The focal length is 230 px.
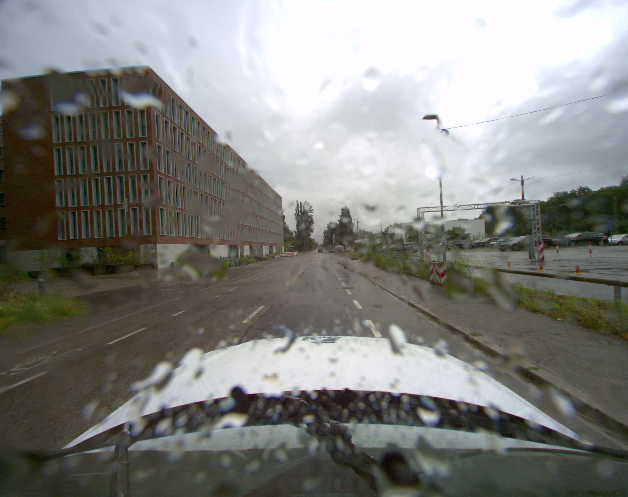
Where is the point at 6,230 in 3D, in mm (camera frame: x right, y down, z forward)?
(-40804, -2083, 30762)

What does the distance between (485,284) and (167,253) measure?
28903mm

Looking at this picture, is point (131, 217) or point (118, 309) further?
point (131, 217)

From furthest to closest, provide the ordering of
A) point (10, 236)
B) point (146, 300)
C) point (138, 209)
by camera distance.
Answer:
point (10, 236) > point (138, 209) > point (146, 300)

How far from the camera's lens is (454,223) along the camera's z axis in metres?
71.6

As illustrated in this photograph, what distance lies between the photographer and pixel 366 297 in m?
7.60

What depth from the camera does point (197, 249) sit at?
35.4 m

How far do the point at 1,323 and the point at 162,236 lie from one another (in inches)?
877

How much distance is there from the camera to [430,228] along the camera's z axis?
71707 mm

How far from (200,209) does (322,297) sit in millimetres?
31216

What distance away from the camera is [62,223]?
25.3 meters

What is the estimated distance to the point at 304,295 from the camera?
8202 millimetres

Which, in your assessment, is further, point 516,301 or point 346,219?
point 346,219

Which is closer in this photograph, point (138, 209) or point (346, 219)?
point (138, 209)

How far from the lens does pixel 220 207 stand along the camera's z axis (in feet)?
129

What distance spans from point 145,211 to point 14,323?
2261 cm

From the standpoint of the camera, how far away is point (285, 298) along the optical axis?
7695 mm

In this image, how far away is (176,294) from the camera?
33.2 feet

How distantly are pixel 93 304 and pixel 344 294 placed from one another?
863cm

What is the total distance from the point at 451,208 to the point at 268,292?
1120cm

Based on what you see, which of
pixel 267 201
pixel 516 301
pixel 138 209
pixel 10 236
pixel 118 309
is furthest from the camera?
pixel 267 201

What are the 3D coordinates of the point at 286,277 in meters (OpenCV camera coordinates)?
(-1.96, 1.85, 14.48)

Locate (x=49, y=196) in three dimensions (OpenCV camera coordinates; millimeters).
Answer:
(-28771, -5359, 25151)
